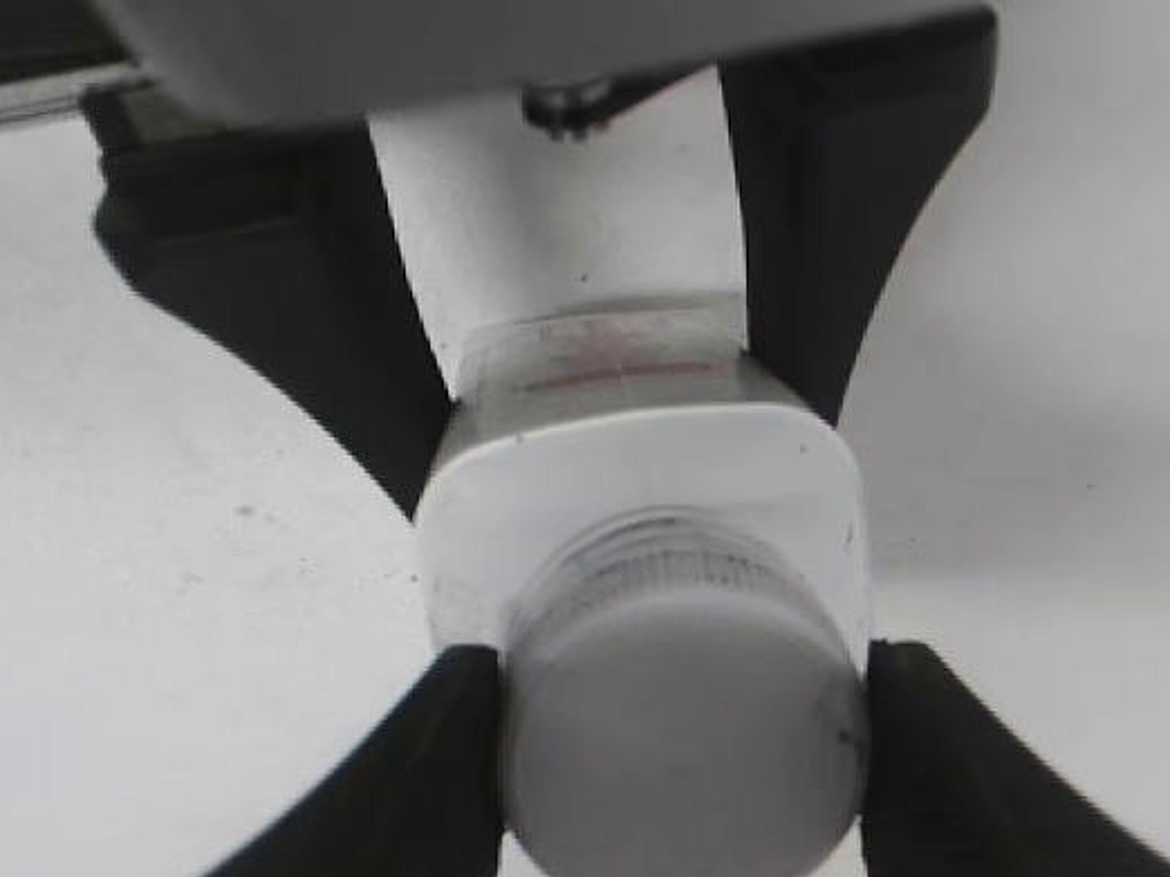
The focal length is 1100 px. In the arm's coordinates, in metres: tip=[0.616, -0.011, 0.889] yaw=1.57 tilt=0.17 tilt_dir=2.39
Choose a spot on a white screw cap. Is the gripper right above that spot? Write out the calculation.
White screw cap: pixel (675, 774)
Spot straight below the gripper: (687, 728)
Error right in the image ≈ -0.002 m
Error up in the image ≈ -0.001 m
Image right, in the arm's axes = (cos(yaw), sin(yaw)) = (cos(1.57), sin(1.57)) = (0.001, 1.000)
Image up, in the arm's axes = (-sin(yaw), cos(yaw)) = (-1.000, 0.001)
Move = error right × image right + error up × image up = -0.002 × (0.001, 1.000) + (-0.001) × (-1.000, 0.001) = (0.001, -0.002) m
New position = tip + move = (0.616, -0.011) + (0.001, -0.002) = (0.617, -0.013) m
Distance to move = √(0.001² + (-0.002)²) = 0.002 m
Lined up (within 0.02 m)? 0.002 < 0.02, so yes
